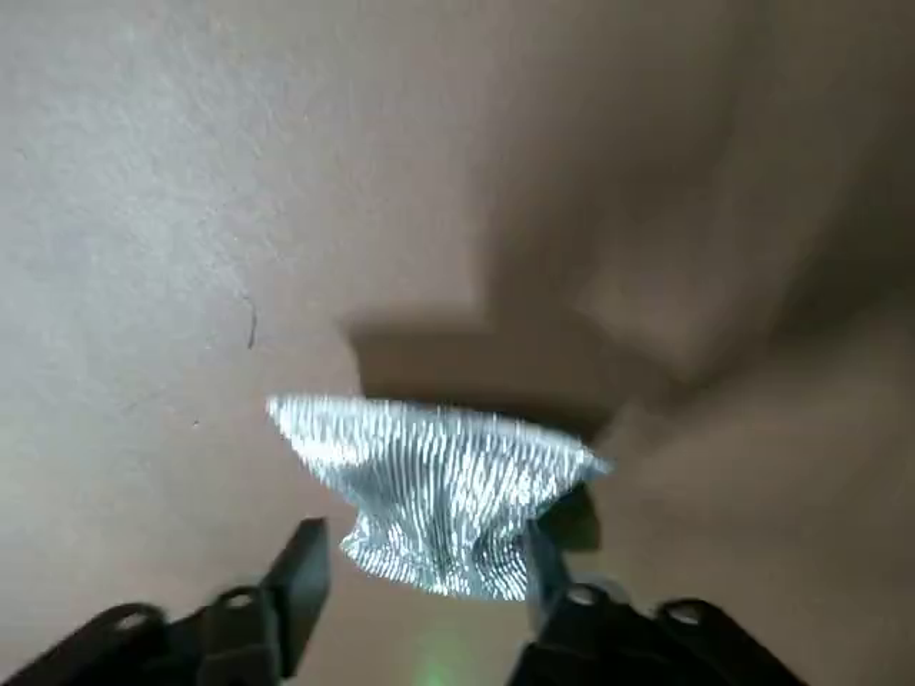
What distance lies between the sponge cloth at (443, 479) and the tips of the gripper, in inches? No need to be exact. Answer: 1
